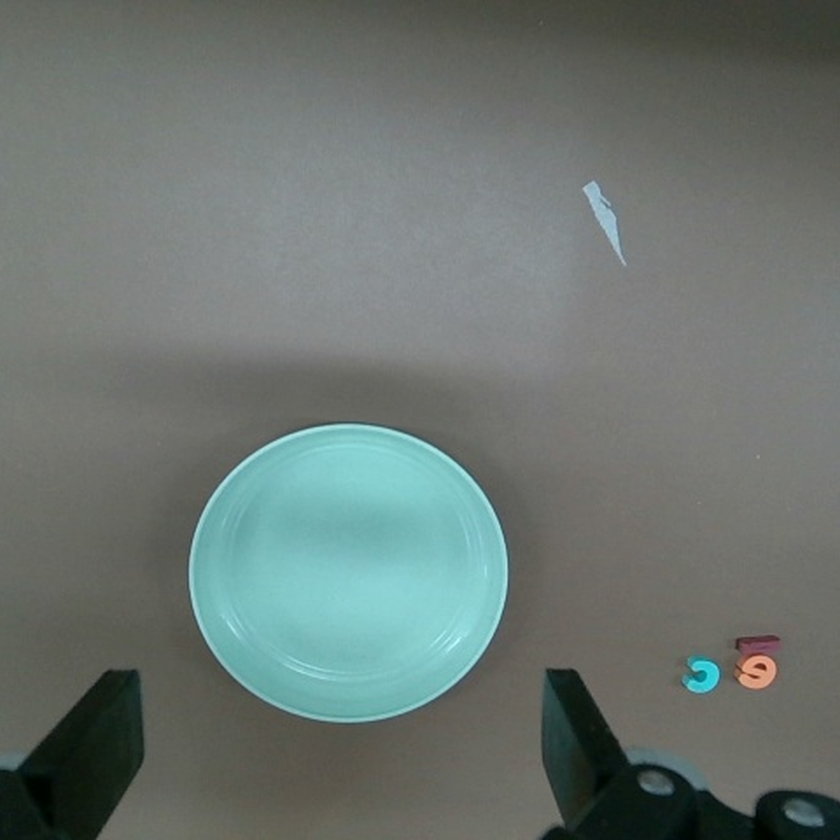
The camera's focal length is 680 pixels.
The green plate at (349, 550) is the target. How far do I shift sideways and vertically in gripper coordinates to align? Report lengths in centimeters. left 1.5 cm, down 4.2 cm
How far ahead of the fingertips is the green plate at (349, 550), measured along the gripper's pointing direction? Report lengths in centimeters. ~27.5 cm
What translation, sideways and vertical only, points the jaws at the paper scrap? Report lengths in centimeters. right 14.0 cm, up 17.5 cm
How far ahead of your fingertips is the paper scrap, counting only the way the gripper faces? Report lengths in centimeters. ~26.4 cm
